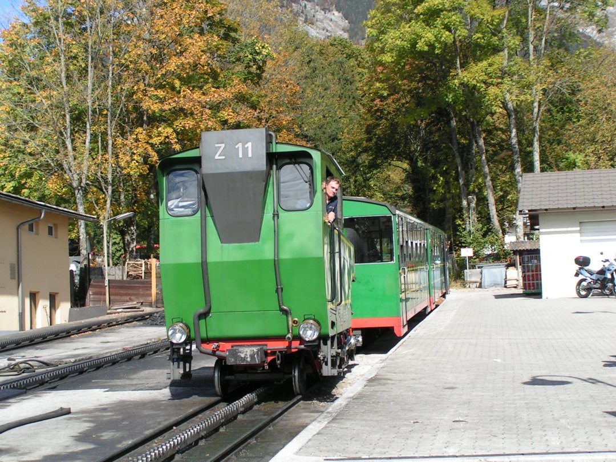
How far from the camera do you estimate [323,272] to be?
9.34 m

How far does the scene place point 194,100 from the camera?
33594 millimetres

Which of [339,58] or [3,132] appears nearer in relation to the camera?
[3,132]

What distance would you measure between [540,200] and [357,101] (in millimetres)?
33489

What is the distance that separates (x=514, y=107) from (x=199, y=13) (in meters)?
17.3

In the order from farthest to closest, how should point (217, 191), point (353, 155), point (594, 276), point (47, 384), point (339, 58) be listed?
point (339, 58), point (353, 155), point (594, 276), point (47, 384), point (217, 191)

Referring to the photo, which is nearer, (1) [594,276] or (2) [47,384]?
(2) [47,384]

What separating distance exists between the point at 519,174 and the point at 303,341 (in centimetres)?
3370

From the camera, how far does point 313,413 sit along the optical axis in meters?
9.54

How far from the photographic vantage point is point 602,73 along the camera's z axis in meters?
51.2

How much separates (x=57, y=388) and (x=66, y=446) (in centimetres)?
440

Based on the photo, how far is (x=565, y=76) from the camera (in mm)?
40125

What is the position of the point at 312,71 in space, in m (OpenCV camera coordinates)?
(0.44, -14.45, 70.88)

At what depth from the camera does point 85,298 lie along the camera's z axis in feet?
111

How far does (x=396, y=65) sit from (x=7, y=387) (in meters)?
32.9

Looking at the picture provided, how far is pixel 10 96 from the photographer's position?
111 feet

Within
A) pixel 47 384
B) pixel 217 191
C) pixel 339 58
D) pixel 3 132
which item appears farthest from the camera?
pixel 339 58

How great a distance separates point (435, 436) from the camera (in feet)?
24.2

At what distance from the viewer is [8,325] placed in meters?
26.1

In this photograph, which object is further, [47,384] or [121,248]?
[121,248]

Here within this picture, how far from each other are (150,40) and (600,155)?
2797 cm

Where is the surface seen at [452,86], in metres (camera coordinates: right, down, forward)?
(7.42, -7.42, 40.12)

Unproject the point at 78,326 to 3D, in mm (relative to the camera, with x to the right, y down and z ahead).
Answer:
(-7448, 3107, 25438)
